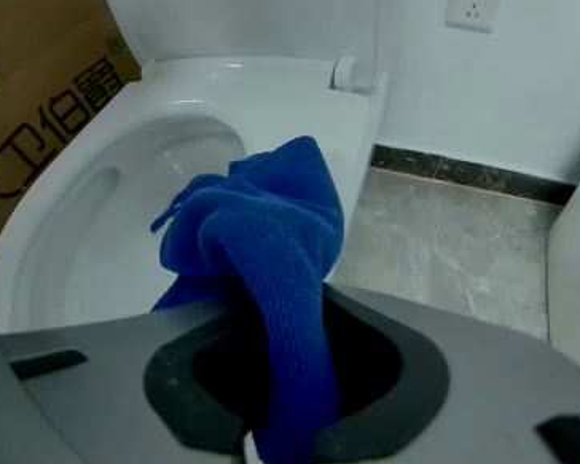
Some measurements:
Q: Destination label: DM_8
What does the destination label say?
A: The destination label says DM_8.
Q: Is the gap between the camera and the spot at (356, 45) smaller than 300 millimeters?
A: yes
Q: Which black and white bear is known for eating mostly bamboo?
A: The giant panda
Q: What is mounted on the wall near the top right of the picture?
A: A white electrical socket
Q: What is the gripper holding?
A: A blue cloth
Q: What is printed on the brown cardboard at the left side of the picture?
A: Large dark Chinese characters
